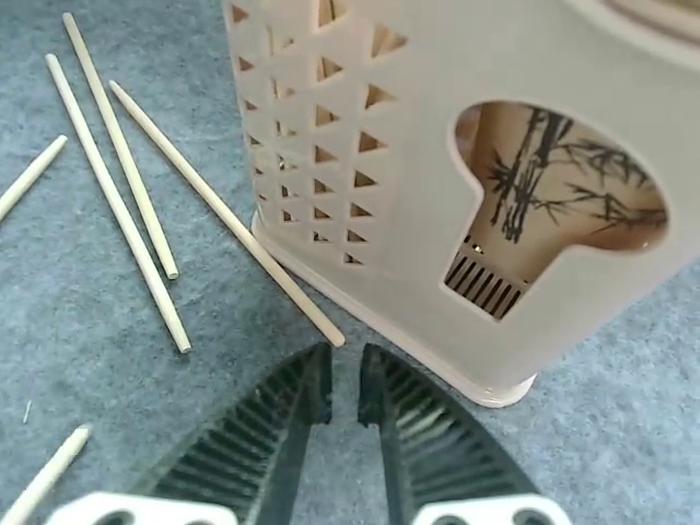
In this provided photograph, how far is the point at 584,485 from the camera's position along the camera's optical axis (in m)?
0.19

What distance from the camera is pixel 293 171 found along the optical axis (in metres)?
0.17

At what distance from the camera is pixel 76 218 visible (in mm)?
221

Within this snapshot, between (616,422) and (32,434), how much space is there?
0.22 metres

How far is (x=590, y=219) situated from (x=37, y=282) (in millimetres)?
207

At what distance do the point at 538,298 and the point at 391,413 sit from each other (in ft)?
0.19

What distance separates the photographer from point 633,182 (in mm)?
98

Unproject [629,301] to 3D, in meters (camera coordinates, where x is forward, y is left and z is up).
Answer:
(0.122, -0.066, -0.009)

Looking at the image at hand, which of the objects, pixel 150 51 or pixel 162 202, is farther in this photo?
pixel 150 51

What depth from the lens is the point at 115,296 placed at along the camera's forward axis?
0.20 metres

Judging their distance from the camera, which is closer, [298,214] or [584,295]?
[584,295]

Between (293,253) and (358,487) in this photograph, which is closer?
(358,487)

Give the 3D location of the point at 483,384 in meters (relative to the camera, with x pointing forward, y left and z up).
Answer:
(0.194, -0.048, -0.048)

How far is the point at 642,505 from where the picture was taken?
0.19 meters

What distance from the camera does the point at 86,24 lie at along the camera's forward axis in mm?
293

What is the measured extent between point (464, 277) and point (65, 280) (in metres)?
0.16

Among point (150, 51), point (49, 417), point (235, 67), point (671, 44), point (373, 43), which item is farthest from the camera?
point (150, 51)

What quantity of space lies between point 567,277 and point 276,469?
0.08m

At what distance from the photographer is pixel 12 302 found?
0.648ft

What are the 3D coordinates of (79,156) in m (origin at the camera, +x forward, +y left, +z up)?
(0.239, 0.137, 0.051)

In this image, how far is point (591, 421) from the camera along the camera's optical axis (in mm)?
202

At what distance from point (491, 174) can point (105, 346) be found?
15.9cm

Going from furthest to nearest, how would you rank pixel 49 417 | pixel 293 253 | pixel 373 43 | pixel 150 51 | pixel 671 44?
pixel 150 51, pixel 293 253, pixel 49 417, pixel 373 43, pixel 671 44
